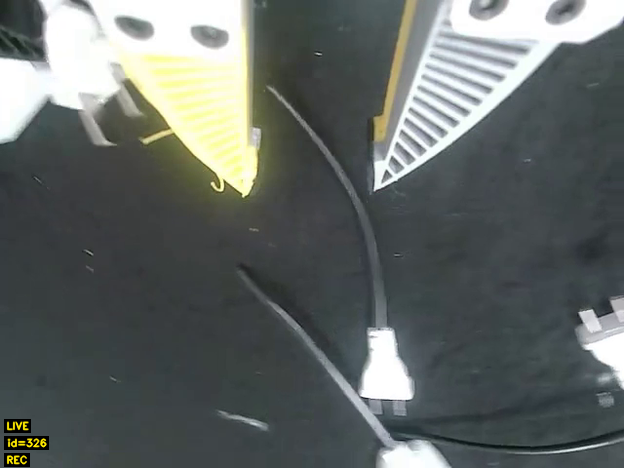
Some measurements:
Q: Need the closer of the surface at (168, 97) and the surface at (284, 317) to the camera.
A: surface at (168, 97)
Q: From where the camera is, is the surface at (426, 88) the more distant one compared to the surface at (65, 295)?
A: nope
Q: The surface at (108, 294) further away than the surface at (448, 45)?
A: yep
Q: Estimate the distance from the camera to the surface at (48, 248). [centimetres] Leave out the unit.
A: 24
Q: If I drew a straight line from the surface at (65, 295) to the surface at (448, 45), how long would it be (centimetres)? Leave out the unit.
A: 25
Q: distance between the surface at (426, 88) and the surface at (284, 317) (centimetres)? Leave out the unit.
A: 16
